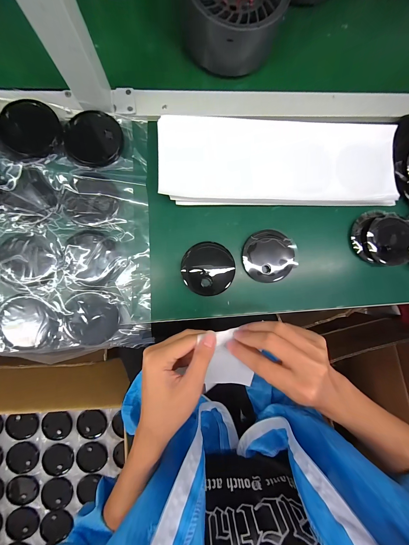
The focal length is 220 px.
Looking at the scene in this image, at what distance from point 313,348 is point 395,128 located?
366 millimetres

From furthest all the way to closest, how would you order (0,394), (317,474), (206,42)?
1. (0,394)
2. (206,42)
3. (317,474)

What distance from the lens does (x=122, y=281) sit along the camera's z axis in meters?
0.32

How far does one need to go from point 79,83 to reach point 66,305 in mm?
272

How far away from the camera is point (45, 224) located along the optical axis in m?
0.30

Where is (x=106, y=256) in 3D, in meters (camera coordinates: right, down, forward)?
(-0.135, -0.022, 0.307)

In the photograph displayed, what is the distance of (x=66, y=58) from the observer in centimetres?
23.7

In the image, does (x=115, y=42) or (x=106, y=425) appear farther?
(x=106, y=425)

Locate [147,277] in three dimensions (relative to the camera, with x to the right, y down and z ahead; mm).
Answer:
(-80, 7, 317)

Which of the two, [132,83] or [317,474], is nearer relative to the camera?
[317,474]

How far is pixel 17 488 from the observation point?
57.4cm

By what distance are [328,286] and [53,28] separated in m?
0.46

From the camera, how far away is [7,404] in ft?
1.67

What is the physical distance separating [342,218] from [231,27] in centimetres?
29.7

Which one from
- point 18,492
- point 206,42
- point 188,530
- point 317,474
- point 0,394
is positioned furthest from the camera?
point 18,492

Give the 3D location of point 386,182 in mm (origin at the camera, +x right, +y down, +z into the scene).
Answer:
(285, -140, 348)

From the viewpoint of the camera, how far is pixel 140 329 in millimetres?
311

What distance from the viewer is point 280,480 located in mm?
297

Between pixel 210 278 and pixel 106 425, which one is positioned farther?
pixel 106 425

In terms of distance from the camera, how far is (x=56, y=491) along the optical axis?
58.6cm

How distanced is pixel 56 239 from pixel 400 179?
0.51 meters

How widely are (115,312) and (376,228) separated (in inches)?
15.83

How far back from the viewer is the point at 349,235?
0.35 m
